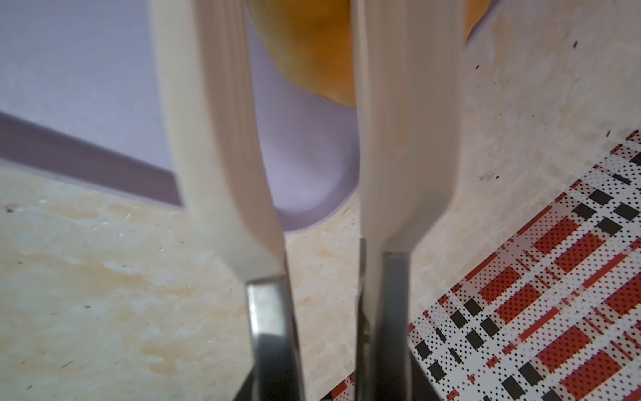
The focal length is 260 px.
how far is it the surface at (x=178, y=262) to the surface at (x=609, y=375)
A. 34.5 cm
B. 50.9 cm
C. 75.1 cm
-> B. 50.9 cm
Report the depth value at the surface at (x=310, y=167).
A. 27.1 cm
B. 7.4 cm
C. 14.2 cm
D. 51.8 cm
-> C. 14.2 cm
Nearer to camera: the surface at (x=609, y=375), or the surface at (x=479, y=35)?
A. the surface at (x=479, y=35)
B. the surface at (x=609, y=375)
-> A. the surface at (x=479, y=35)
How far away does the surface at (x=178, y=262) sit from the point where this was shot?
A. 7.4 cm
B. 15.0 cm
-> B. 15.0 cm
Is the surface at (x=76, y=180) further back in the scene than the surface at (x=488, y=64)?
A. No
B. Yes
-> A. No
